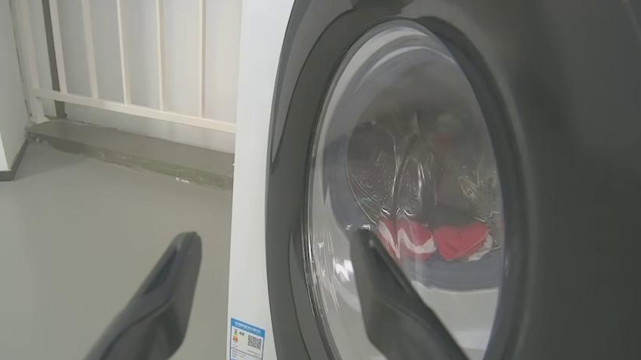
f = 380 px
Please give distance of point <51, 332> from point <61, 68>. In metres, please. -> Approximately 1.075 metres
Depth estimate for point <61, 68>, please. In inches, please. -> Approximately 51.6 inches
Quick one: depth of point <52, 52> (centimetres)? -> Approximately 130.5 centimetres
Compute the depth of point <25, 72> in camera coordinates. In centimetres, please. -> Approximately 131.7 centimetres
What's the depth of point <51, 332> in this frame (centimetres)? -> Approximately 66.8 centimetres
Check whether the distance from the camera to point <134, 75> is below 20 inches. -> No
